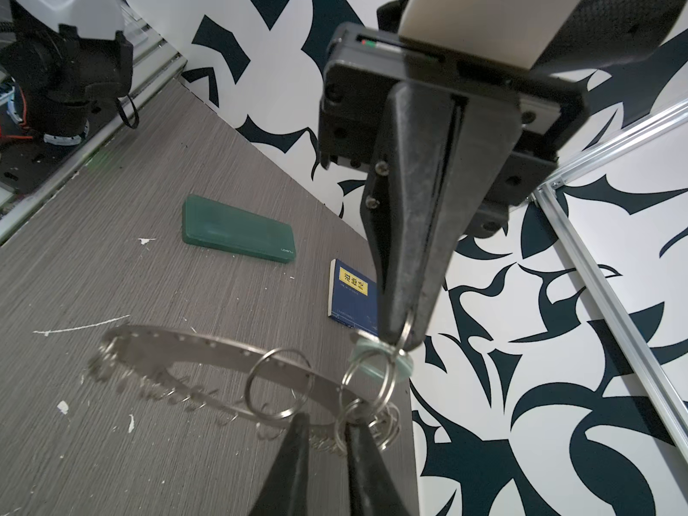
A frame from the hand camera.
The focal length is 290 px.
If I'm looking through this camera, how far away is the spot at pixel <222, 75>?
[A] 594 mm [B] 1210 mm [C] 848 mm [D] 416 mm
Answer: A
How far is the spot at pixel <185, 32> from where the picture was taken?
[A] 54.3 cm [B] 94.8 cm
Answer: A
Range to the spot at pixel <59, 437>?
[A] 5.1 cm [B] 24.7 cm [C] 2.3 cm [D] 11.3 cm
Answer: B
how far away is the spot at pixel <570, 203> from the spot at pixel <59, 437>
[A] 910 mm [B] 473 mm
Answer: A
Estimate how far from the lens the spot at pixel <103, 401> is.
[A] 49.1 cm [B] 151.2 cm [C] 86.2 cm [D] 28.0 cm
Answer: D
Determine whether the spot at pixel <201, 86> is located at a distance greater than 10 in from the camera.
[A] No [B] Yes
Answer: B
